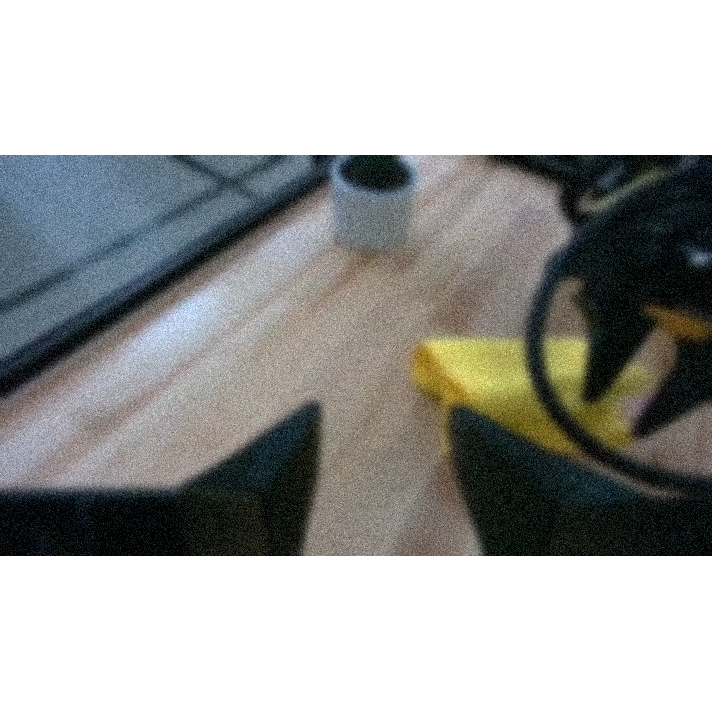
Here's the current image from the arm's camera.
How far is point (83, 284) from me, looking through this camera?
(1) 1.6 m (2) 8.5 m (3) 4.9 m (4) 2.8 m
(1)
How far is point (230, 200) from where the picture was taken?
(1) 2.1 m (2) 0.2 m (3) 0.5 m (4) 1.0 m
(1)
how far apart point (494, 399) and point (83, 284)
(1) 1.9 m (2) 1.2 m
(1)
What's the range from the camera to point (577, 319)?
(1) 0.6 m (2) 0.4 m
(2)
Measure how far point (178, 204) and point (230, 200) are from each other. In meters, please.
0.3 m
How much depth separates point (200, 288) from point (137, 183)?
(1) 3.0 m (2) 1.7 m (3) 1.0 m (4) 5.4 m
(2)
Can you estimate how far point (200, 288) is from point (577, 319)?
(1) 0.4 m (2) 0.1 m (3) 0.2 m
(1)
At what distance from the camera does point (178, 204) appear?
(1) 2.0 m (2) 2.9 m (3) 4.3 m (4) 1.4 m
(1)
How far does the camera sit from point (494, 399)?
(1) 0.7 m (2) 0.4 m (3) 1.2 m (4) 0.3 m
(4)
